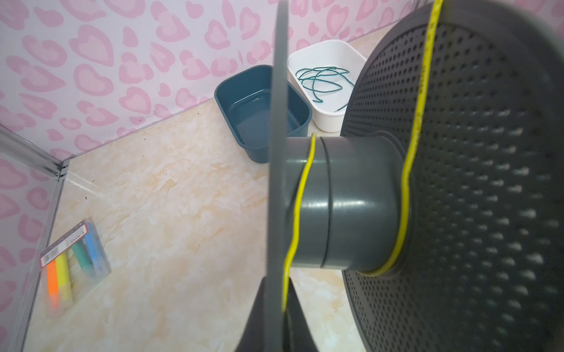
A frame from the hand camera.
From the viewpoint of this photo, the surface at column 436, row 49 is 7.9 centimeters away.
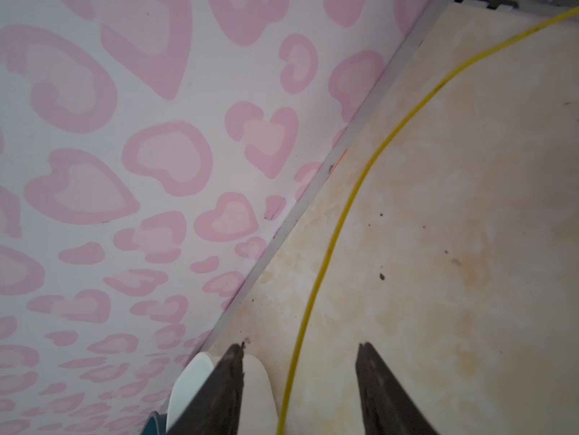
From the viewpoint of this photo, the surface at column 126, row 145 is 20.3 centimeters away.
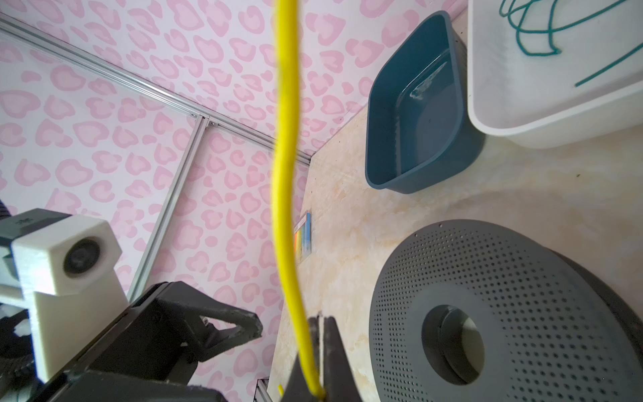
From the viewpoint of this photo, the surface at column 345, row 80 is 57.6 centimeters away.
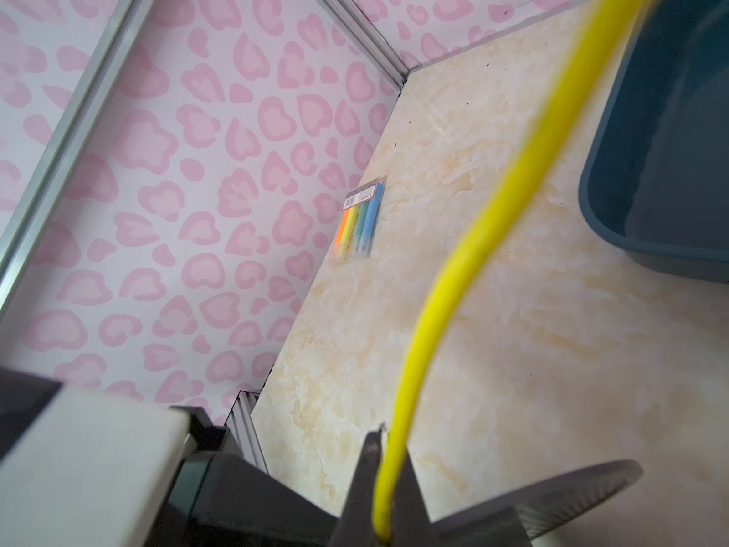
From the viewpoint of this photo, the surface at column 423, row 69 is 57.2 centimeters away.
